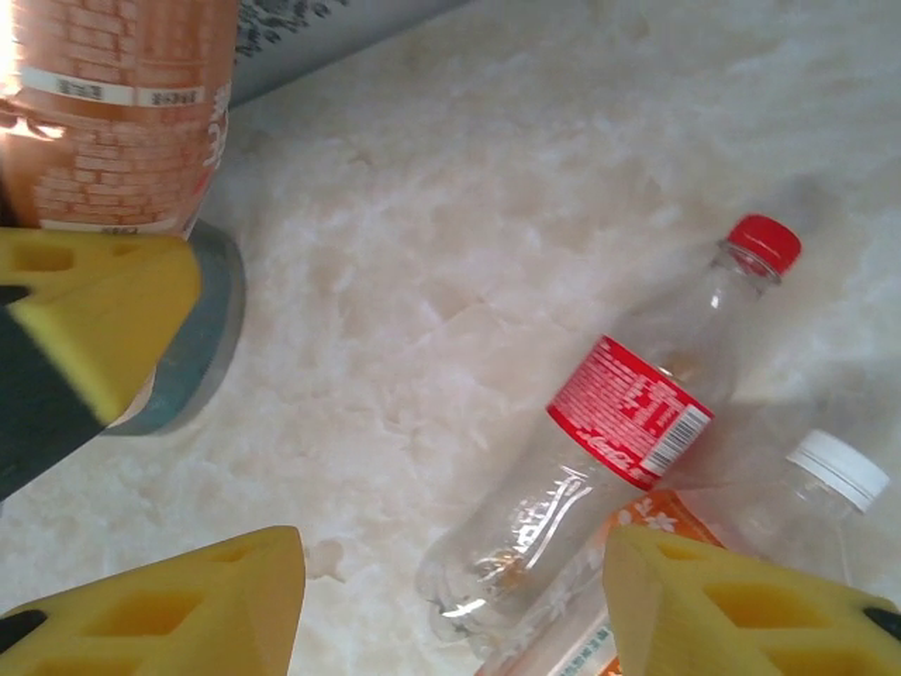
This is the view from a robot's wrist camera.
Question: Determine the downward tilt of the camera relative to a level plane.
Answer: 55 degrees

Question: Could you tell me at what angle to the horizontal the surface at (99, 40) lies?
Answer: 77 degrees

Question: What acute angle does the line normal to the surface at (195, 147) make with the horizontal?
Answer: 26 degrees

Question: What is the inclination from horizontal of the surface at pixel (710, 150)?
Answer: 0 degrees

